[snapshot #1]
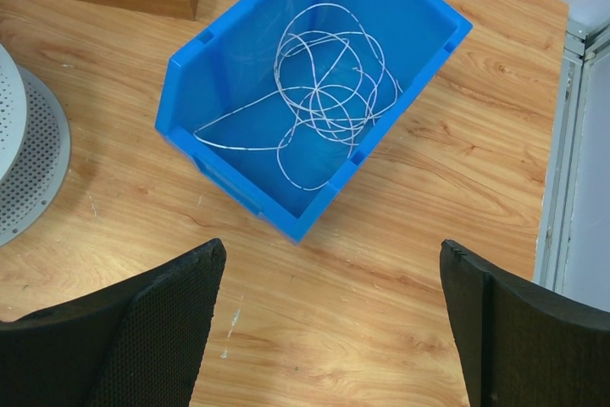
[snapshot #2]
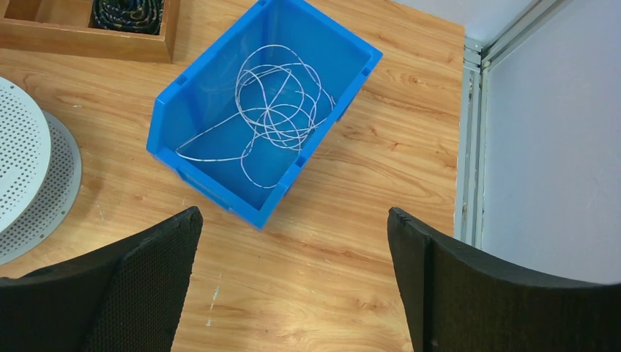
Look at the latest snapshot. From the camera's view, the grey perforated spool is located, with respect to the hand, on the left.
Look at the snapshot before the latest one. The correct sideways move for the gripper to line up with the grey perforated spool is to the left.
